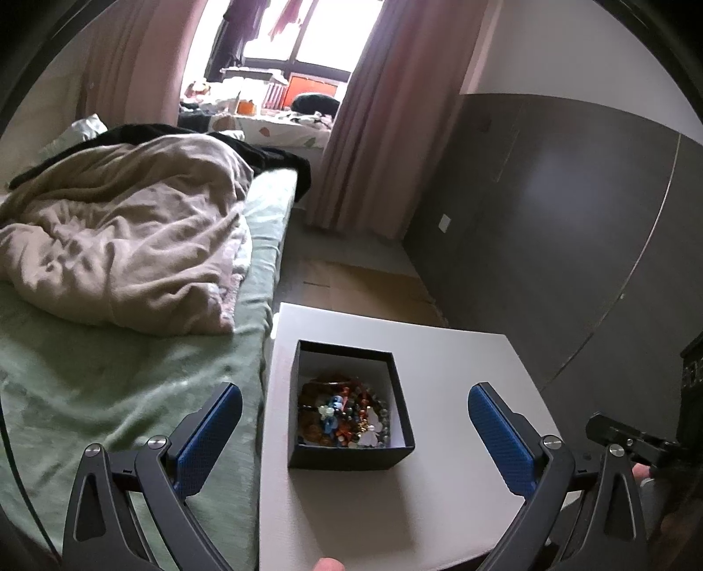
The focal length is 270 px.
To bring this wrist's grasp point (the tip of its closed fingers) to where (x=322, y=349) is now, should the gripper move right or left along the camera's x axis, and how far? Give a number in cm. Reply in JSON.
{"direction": "left", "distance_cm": 3.1}

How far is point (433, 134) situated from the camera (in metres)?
1.307

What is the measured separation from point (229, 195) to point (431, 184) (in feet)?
4.485

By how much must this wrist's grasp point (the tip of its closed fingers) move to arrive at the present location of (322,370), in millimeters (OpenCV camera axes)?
(-33, 35, 153)

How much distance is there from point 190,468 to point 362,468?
201mm

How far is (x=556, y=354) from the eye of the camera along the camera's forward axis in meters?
0.639

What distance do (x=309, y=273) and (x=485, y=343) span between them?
3.157 feet

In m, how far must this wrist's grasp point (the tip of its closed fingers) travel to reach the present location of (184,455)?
0.087

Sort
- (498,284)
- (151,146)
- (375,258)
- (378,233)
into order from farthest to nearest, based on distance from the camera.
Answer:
(378,233)
(375,258)
(498,284)
(151,146)

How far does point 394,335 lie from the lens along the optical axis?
0.404 m

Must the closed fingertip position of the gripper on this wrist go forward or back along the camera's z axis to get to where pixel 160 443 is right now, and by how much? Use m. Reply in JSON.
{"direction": "back", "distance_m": 0.070}

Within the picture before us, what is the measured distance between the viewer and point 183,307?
28.2cm

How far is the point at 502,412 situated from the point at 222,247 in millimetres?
451

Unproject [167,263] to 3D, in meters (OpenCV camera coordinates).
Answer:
(-0.243, -0.055, 0.291)

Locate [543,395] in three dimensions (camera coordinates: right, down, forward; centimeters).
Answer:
(58.9, 27.9, 65.3)

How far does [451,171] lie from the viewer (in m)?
1.319

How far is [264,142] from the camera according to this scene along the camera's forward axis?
1.331 meters

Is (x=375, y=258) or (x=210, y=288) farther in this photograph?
(x=375, y=258)

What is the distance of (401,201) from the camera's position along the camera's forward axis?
158.5 cm

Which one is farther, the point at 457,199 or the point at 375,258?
the point at 375,258

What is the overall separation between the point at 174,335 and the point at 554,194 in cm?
108.0

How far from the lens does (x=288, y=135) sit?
4.414ft

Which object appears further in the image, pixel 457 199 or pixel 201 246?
pixel 457 199

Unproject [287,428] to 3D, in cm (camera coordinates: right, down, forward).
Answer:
(-6.5, 12.1, 24.1)

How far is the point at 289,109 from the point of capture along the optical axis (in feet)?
5.407

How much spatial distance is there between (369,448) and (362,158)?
1.530 m

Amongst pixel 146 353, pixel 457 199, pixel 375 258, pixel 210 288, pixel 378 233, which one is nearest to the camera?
pixel 146 353
